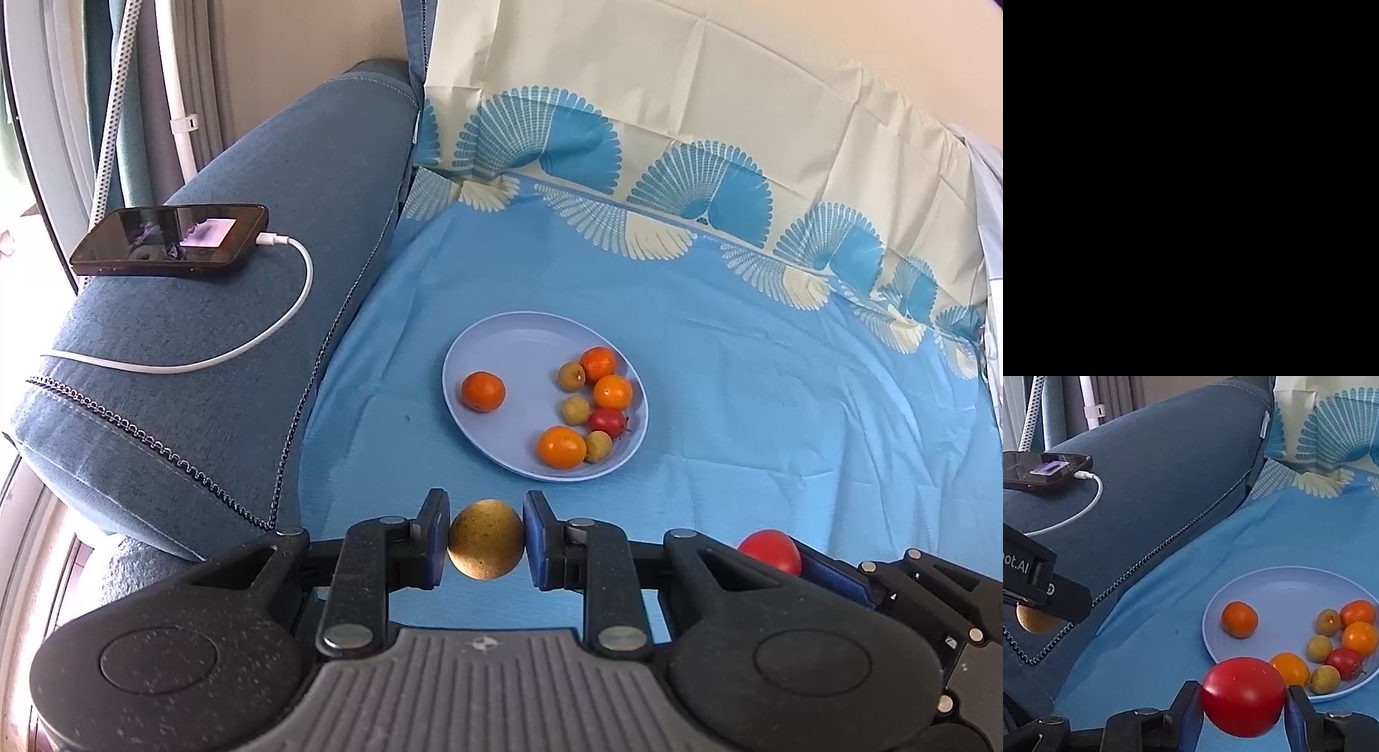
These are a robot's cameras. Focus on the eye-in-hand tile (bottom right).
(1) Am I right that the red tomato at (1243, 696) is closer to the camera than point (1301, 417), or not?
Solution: yes
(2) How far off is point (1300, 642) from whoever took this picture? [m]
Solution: ~0.421 m
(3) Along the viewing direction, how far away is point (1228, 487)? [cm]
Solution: ~66.5 cm
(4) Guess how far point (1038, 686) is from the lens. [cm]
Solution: ~37.2 cm
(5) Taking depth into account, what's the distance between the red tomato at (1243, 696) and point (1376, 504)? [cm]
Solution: ~59.4 cm
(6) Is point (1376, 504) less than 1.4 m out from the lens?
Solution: yes
